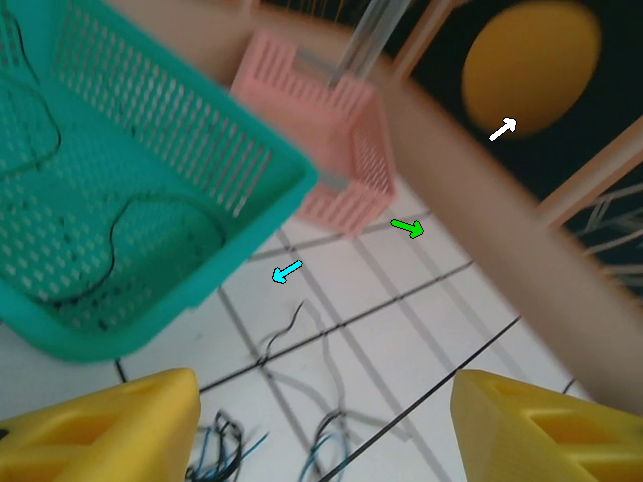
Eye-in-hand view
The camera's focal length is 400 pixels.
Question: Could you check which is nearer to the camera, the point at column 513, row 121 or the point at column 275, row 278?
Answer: The closer one is the point at column 275, row 278.

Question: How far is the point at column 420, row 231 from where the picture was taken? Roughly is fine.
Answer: It's about 0.59 m away.

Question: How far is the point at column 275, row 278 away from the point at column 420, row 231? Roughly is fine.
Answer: Somewhere around 0.28 m.

